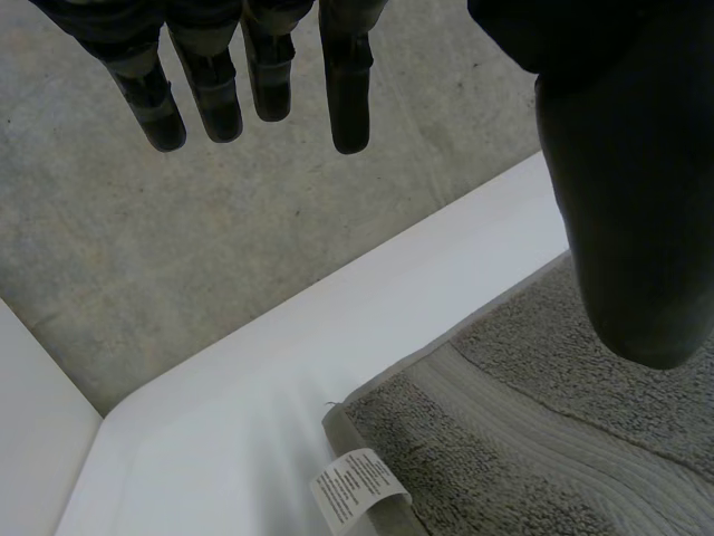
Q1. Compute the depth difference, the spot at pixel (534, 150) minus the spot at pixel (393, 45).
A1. The spot at pixel (534, 150) is farther by 11cm.

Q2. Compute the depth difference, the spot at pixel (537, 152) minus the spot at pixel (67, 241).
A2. The spot at pixel (537, 152) is farther by 20cm.

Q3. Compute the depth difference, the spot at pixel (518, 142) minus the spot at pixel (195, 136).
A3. The spot at pixel (518, 142) is farther by 16cm.

